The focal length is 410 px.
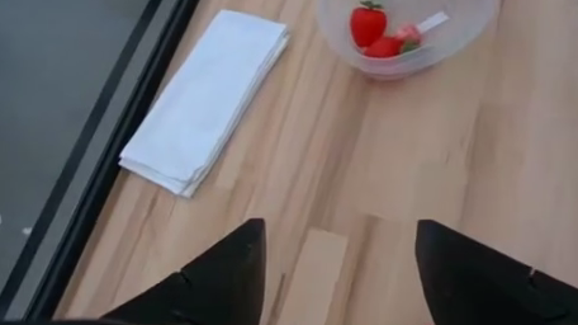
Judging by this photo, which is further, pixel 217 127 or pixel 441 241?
pixel 217 127

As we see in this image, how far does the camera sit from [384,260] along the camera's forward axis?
0.369 metres

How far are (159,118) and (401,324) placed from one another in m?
0.351

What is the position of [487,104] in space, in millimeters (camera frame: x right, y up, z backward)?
(196, 57, -398)

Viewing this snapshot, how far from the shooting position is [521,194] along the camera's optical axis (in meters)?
0.357

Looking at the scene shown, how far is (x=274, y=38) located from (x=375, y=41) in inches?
4.99

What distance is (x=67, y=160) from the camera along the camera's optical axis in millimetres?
1671

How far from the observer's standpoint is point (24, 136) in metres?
1.796

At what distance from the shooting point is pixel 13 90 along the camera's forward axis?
193.6 centimetres

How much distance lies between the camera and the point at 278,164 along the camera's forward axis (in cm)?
44.0

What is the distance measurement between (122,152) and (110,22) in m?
1.702

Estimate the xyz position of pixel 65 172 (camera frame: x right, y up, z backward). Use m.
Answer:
(-0.884, -0.039, -1.651)

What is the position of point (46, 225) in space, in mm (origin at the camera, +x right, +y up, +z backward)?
(-916, -238, -1572)

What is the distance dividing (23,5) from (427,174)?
248.4cm

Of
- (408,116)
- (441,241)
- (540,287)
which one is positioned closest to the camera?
(540,287)

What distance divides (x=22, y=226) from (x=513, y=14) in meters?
1.773

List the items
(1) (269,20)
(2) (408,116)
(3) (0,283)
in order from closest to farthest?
1. (2) (408,116)
2. (1) (269,20)
3. (3) (0,283)

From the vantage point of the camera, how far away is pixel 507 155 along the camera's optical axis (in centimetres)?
37.4

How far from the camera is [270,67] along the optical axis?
494 millimetres

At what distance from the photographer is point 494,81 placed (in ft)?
1.330

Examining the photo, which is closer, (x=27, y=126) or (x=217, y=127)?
(x=217, y=127)

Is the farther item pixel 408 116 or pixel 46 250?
pixel 46 250

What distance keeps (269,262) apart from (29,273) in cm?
147.2
